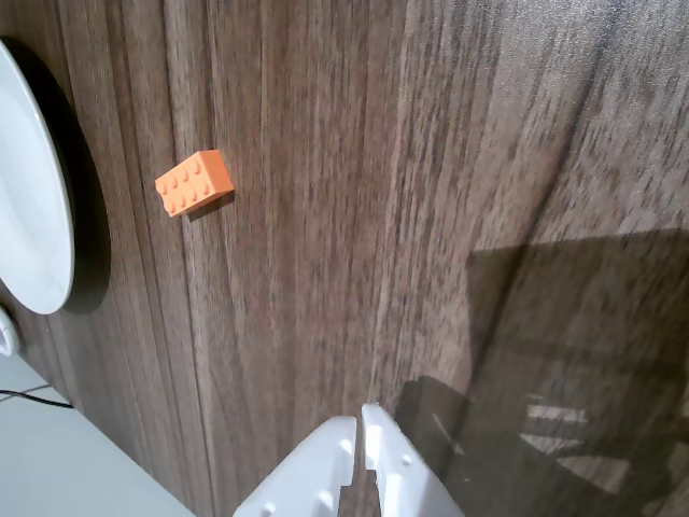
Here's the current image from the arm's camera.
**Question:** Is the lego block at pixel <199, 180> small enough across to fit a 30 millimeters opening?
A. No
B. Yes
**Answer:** B

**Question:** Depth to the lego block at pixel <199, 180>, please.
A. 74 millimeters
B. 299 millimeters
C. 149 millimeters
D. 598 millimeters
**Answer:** C

